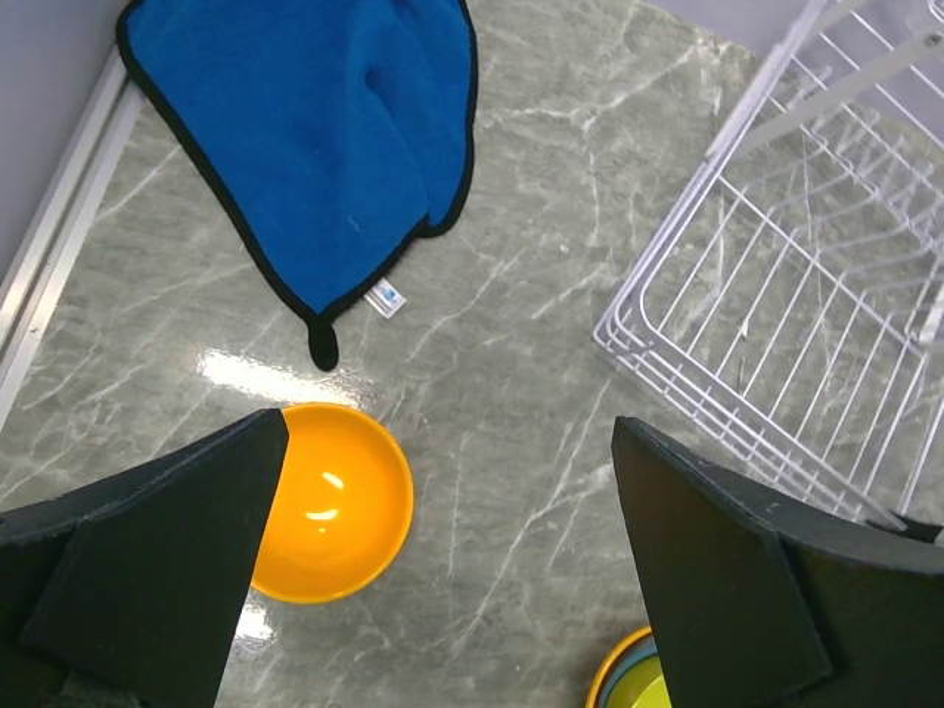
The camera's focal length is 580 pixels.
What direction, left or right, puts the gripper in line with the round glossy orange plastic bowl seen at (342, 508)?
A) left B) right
A) left
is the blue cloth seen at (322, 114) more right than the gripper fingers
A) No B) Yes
A) No
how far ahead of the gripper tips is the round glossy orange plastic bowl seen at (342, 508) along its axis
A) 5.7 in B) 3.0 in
B) 3.0 in
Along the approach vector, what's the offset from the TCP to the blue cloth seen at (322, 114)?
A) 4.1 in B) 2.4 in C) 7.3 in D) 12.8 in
D) 12.8 in
